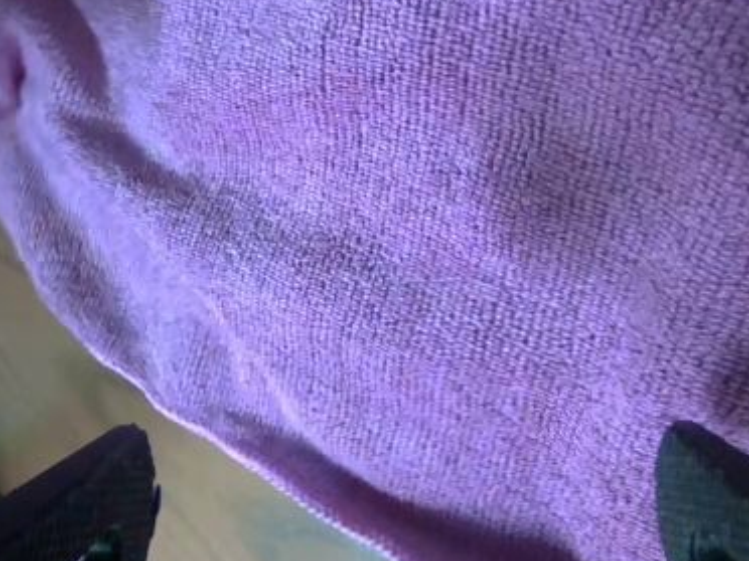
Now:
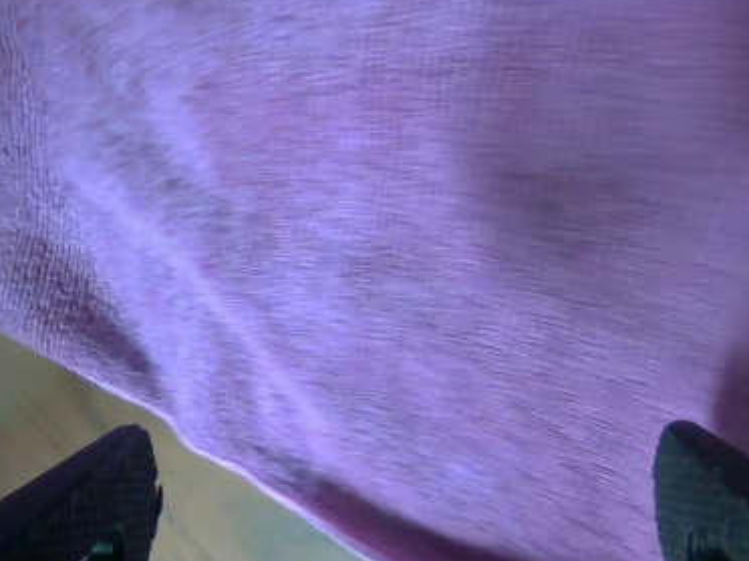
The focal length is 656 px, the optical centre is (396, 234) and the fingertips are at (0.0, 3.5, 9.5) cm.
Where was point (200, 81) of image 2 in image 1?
[173, 88]
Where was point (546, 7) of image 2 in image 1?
[476, 18]
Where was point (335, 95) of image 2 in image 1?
[295, 100]
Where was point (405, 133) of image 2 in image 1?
[358, 133]
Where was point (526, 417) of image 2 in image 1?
[463, 396]
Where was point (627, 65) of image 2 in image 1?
[555, 71]
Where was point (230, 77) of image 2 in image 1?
[200, 84]
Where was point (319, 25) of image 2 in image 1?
[279, 36]
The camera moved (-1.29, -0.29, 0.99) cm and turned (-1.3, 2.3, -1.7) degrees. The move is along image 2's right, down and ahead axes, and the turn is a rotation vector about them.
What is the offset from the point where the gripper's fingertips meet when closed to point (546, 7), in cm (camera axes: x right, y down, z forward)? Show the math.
In image 1: (476, 18)
Lens distortion: small
Corrected for the turn = (476, 18) rotated by (1.3, -2.3, 1.7) degrees = (457, 4)
Shift in x = 457 - 546 = -89 px
Pixels from centre = 457 - 396 = 61 px
Depth = (focal length · move right - pixels from centre · move ahead) / shift = (656 · (-1.29) - 61 · 0.99) / (-89) = (-846.24 - 60.39) / (-89) = -906.63 / (-89) = 10.2 cm
Right of the camera = (x - centre x) · depth / focal length = (546 - 396) · 10.2 / 656 = 2.3 cm
Down from the camera = (y - centre y) · depth / focal length = (7 - 234) · 10.2 / 656 = -3.5 cm
Offset = (right, down, depth) - fingertips = (2.3, -3.5, 10.2) - (0.0, 3.5, 9.5) = (2.3, -7.0, 0.7) cm
Between the fingers? no
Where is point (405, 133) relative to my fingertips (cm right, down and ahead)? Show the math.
In image 1: (358, 133)
Lens distortion: small
Corrected for the turn = (358, 133) rotated by (1.3, -2.3, 1.7) degrees = (335, 116)
Shift in x = 335 - 405 = -70 px
Pixels from centre = 335 - 396 = -61 px
Depth = (focal length · move right - pixels from centre · move ahead) / shift = (656 · (-1.29) - (-61) · 0.99) / (-70) = (-846.24 - (-60.39)) / (-70) = -785.85 / (-70) = 11.2 cm
Right of the camera = (x - centre x) · depth / focal length = (405 - 396) · 11.2 / 656 = 0.2 cm
Down from the camera = (y - centre y) · depth / focal length = (133 - 234) · 11.2 / 656 = -1.7 cm
Offset = (right, down, depth) - fingertips = (0.2, -1.7, 11.2) - (0.0, 3.5, 9.5) = (0.2, -5.2, 1.7) cm
Between the fingers? no
